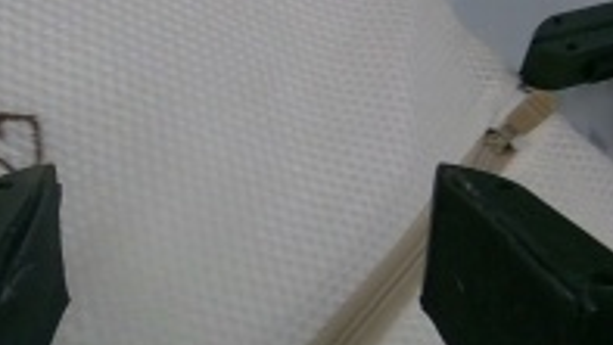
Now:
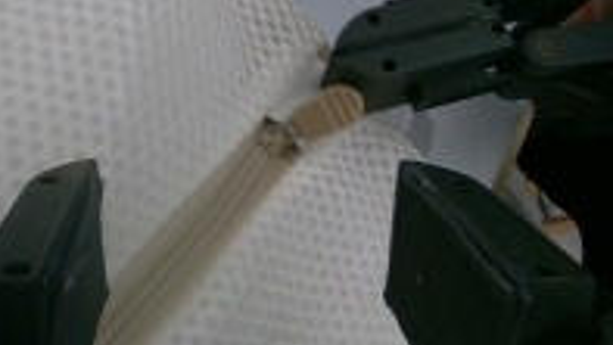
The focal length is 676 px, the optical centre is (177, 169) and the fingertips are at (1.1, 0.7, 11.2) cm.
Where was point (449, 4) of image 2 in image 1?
[610, 10]
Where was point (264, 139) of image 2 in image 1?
[489, 142]
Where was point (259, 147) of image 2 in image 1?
[487, 147]
